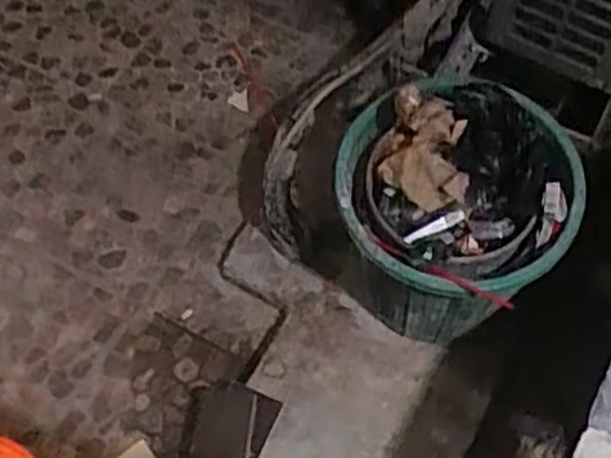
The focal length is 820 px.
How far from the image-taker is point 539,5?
43.79 inches

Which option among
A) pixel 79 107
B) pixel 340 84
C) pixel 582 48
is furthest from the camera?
pixel 79 107

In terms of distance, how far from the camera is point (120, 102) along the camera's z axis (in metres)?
1.47

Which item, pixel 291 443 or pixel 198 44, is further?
pixel 198 44

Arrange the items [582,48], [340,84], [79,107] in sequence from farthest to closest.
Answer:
[79,107] → [340,84] → [582,48]

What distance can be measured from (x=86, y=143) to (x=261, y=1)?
1.303ft

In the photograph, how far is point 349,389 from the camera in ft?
3.96

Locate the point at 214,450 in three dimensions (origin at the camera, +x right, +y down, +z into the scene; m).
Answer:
(-0.134, 0.325, 1.206)

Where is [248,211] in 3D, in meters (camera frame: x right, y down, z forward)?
(-0.090, -0.028, 1.309)

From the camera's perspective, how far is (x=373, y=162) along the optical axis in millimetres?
1057

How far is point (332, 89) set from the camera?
4.363ft

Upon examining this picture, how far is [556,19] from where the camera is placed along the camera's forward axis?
3.653 ft

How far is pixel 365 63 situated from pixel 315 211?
23.6cm

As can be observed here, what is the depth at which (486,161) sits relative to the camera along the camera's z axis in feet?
3.27

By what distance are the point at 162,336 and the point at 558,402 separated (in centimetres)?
73.0

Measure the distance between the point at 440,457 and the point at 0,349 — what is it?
697mm

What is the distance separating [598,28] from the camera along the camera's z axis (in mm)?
1095

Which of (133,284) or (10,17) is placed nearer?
(133,284)

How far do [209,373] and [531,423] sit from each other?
1.652 feet

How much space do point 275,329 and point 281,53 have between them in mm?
503

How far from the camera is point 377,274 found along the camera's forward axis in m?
1.13

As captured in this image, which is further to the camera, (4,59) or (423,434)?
(4,59)

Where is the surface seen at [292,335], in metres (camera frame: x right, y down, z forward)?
(-0.019, 0.160, 1.236)
